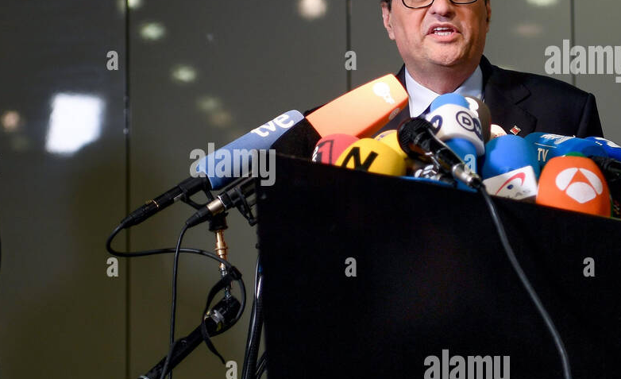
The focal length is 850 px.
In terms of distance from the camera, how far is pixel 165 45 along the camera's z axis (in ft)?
11.7

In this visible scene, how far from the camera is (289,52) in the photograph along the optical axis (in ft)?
11.8

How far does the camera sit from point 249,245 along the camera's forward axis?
353 centimetres

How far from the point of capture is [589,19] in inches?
144

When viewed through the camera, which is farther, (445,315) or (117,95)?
(117,95)

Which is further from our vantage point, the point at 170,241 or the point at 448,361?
the point at 170,241

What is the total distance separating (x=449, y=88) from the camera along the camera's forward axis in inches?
78.1

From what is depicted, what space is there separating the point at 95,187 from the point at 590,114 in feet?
7.07

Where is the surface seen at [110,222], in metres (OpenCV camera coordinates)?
(-0.83, 0.14, 3.48)

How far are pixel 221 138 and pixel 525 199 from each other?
8.09ft

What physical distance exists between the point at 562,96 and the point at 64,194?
220 cm

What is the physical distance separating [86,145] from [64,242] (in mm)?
419

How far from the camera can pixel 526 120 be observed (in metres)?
1.94

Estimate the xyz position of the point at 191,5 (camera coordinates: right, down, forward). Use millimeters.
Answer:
(-503, -781, 3578)

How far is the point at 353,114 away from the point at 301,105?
2.24 m

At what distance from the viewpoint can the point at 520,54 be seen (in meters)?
3.61

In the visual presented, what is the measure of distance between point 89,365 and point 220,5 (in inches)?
63.2

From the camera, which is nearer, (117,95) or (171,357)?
(171,357)

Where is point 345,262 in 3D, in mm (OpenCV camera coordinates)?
(37, 78, 907)

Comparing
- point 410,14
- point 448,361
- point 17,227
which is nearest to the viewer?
point 448,361

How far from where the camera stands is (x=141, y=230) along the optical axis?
137 inches

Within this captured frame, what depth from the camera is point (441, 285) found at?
934 millimetres

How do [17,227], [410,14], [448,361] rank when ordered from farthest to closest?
[17,227]
[410,14]
[448,361]
